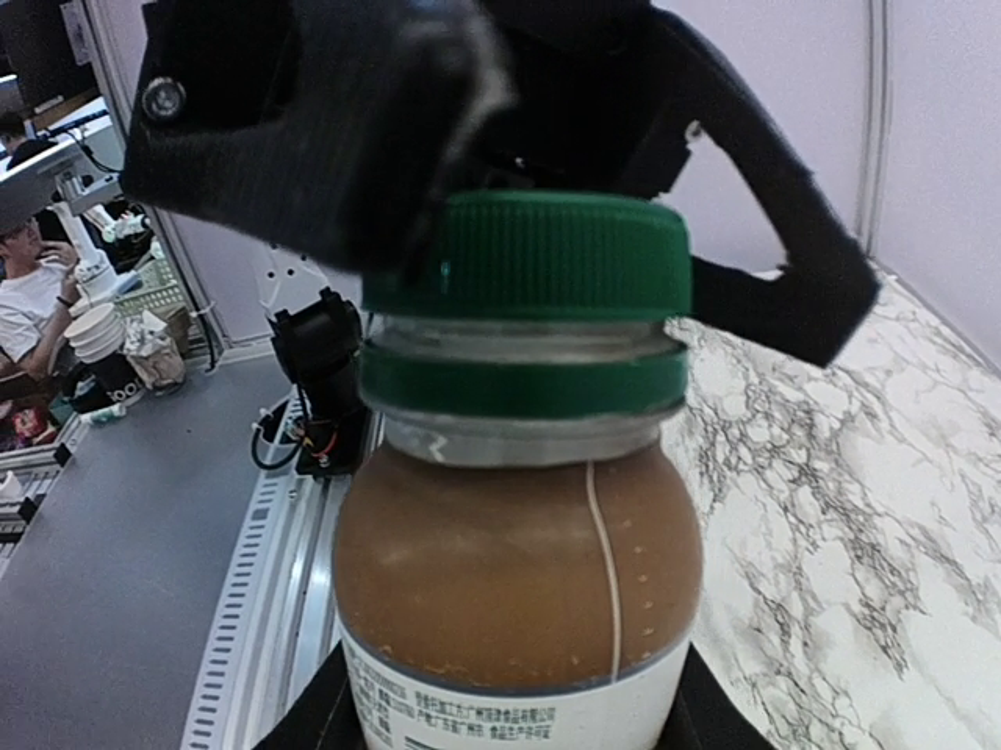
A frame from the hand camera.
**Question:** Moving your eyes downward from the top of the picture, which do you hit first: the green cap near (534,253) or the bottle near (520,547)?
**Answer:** the green cap

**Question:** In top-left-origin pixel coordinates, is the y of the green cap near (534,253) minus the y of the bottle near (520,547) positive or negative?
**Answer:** negative

